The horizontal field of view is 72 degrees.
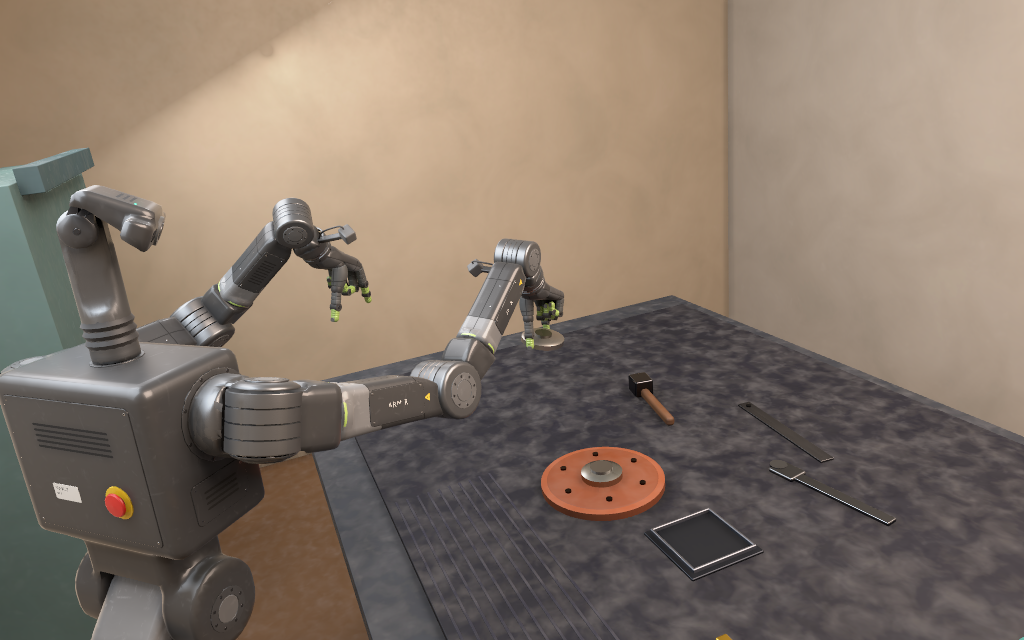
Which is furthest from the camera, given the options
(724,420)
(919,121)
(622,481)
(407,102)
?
(407,102)

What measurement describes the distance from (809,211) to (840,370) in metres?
1.767

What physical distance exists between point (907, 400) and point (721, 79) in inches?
97.17

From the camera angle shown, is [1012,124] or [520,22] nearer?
[1012,124]

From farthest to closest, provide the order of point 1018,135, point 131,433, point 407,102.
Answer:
point 407,102 → point 1018,135 → point 131,433

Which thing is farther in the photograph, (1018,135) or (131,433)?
(1018,135)

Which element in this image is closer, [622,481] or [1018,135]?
[622,481]

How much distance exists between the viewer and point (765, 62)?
335.0 cm

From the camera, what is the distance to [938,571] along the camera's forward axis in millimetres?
1072

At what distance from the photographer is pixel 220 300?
1.338 metres

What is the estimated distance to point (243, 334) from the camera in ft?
9.934

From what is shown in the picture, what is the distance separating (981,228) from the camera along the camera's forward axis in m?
2.558

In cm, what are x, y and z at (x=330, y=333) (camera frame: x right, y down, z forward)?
(-81.3, 6.0, 317.2)

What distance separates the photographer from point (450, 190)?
10.528ft

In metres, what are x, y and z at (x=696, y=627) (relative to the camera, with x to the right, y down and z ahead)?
(0.265, 0.441, 1.017)

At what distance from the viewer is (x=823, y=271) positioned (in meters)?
3.301

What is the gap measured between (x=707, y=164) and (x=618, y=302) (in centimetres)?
85.7

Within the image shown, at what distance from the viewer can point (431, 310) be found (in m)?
3.329

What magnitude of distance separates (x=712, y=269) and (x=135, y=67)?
2.881 meters

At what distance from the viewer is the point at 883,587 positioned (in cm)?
105.2

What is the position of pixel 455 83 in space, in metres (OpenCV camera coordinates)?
(-0.246, -1.031, 3.089)

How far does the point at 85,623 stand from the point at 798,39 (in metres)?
3.382

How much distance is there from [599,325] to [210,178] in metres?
1.690
